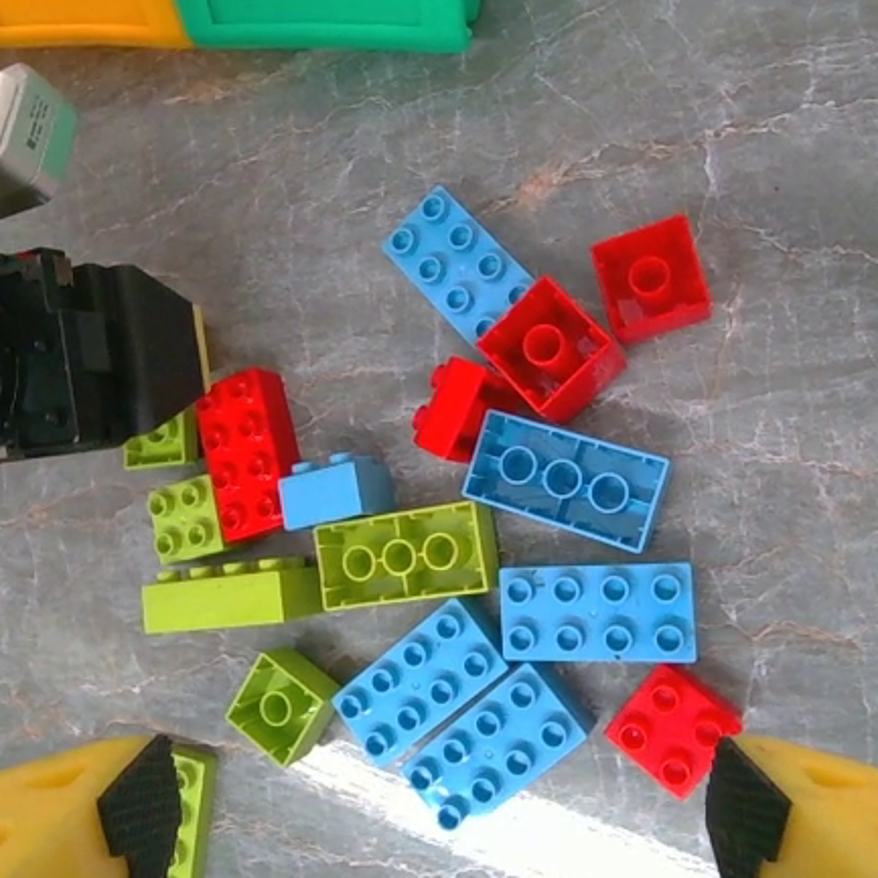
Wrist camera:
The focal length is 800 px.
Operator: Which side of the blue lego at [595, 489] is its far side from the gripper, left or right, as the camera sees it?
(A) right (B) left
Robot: A
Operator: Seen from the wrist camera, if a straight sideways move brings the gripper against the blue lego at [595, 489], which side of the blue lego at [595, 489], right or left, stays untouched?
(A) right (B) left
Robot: A
